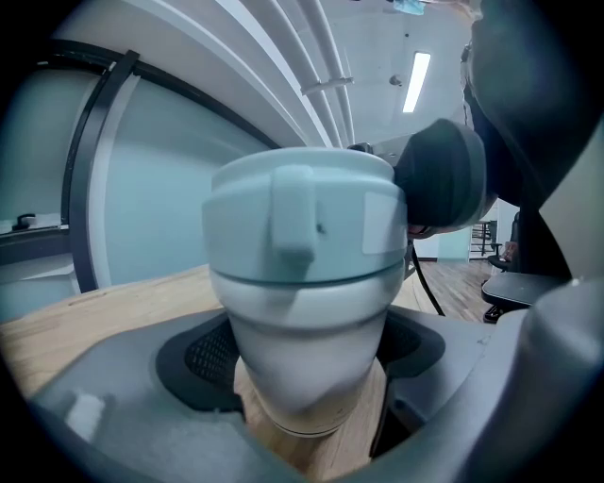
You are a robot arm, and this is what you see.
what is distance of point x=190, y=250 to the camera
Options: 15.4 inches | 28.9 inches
28.9 inches
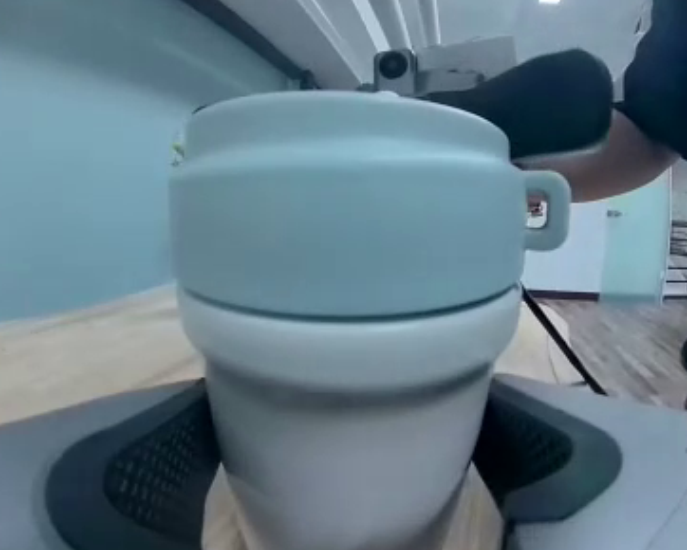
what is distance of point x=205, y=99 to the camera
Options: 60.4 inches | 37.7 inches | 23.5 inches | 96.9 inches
37.7 inches
